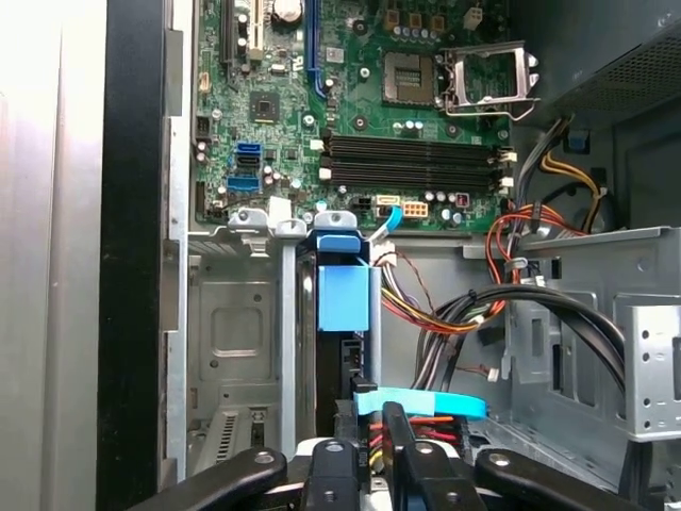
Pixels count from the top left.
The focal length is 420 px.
Of the surface at 544,325 and the surface at 550,132, which one is farther from the camera?
Answer:
surface at 550,132
I'm checking: the surface at 62,378 further than 10 centimeters from the camera? True or false?
Answer:
true
How far would I have to move to get from the surface at 199,30 to the surface at 544,325 in a straight line? [cm] Leave out the unit.
Answer:
32.7
What's the camera's distance to the surface at 199,30? [cm] Leave out the unit.
Answer:
30.5
